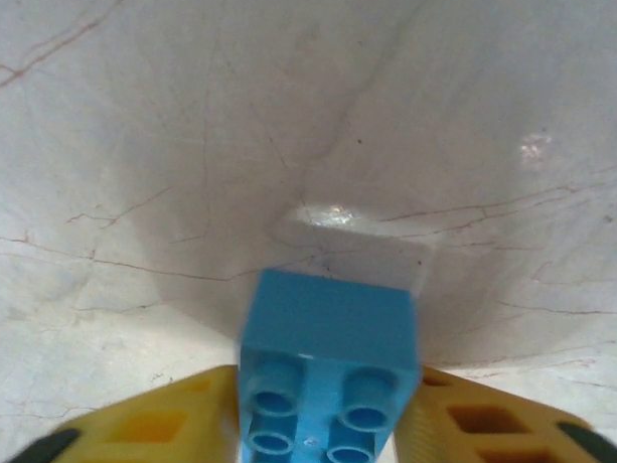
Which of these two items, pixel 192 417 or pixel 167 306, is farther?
pixel 167 306

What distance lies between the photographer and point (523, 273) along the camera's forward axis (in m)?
0.073

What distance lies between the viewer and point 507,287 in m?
0.076

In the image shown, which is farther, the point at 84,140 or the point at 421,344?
the point at 421,344

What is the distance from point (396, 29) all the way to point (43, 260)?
0.287ft

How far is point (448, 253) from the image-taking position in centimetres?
7.3

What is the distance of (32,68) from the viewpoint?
0.062m

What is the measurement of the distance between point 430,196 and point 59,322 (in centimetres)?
9.9

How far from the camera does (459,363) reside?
0.302 ft

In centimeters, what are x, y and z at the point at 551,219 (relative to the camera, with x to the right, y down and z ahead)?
(4.1, -0.2, 6.6)

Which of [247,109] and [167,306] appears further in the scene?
[167,306]

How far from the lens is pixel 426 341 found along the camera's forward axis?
89 millimetres

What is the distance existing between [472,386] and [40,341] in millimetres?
114

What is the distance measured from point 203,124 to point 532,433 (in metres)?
0.071

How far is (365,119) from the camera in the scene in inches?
2.34

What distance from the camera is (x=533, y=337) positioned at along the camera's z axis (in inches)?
3.28

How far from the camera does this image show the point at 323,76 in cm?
5.6

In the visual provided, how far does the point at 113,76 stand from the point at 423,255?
60mm

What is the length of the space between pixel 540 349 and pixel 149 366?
100mm

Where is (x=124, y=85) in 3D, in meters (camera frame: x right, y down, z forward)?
(-0.029, -0.023, 0.061)

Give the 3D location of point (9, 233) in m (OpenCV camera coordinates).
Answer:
(-0.065, 0.000, 0.085)
